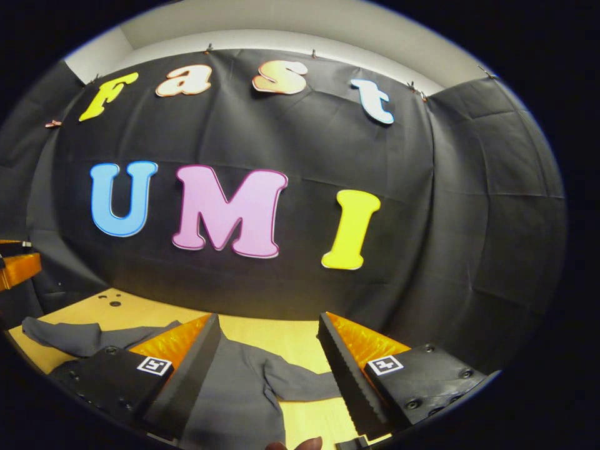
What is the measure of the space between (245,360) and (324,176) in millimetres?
678

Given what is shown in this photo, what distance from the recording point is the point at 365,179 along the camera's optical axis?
2.248ft

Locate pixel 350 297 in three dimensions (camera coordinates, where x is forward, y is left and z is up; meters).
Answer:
(0.750, -0.214, -0.329)

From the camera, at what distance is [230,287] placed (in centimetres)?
65.2

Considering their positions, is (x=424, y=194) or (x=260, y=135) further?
(x=424, y=194)

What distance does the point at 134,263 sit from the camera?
55.7cm

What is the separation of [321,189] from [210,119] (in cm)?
47.2

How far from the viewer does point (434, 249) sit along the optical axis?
665 millimetres

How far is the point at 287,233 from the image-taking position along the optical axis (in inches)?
25.44

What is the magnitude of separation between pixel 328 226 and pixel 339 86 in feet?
2.197

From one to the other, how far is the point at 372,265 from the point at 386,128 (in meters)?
0.633

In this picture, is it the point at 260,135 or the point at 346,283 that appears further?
the point at 346,283

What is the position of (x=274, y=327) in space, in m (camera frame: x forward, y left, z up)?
(0.664, 0.083, -0.438)

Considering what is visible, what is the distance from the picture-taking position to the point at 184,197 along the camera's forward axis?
0.556m

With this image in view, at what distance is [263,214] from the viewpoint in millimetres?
617

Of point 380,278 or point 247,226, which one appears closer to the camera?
point 247,226

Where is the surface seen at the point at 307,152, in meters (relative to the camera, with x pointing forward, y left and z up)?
(0.635, -0.034, 0.276)

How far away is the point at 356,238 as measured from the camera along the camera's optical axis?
0.694 meters

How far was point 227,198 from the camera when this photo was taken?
0.590 metres

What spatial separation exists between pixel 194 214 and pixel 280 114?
0.493 metres

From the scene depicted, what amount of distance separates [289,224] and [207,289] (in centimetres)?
40.4
